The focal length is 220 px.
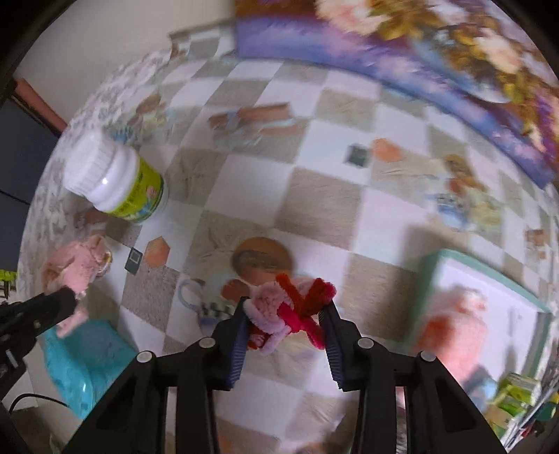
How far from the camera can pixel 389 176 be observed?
17.8 centimetres

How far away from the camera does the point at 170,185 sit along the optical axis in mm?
192

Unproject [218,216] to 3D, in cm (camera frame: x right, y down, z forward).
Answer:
(-5.7, -2.5, 18.2)

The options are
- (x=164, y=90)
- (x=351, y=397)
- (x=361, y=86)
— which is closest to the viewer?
(x=351, y=397)

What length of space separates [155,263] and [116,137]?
22.7 centimetres

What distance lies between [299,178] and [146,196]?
0.444 feet

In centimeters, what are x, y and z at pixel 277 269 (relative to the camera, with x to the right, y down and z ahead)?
(-0.5, 1.9, 17.0)

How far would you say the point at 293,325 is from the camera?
10.3 cm

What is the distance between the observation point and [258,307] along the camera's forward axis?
0.101 metres

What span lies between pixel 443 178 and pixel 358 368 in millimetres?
214

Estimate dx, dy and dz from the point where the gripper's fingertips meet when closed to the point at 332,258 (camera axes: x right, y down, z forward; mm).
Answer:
(38, -26, 39)

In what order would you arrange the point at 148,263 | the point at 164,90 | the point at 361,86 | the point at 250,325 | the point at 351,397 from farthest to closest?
the point at 164,90 → the point at 361,86 → the point at 148,263 → the point at 351,397 → the point at 250,325

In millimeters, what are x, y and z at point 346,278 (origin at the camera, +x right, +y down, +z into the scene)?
(50, 26, 165)

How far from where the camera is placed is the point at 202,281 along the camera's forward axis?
0.172 metres

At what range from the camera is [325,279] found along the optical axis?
0.166 m

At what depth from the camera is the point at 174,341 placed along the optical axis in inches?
6.44

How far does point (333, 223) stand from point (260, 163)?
8.7cm

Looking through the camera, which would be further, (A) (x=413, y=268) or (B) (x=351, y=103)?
(B) (x=351, y=103)

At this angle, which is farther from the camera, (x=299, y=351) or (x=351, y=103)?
(x=351, y=103)

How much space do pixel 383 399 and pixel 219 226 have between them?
0.170 m

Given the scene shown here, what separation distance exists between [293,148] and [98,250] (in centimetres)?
18.5

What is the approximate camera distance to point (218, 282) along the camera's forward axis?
17.1 cm

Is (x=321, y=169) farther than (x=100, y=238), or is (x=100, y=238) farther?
(x=321, y=169)

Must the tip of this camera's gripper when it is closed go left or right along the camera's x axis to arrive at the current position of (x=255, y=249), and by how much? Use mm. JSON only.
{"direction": "left", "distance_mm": 23}

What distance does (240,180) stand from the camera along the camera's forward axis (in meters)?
0.187

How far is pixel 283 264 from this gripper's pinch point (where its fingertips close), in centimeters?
4.7

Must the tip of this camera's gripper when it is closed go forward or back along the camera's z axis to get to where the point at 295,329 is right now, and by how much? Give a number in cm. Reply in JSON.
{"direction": "back", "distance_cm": 2.5}
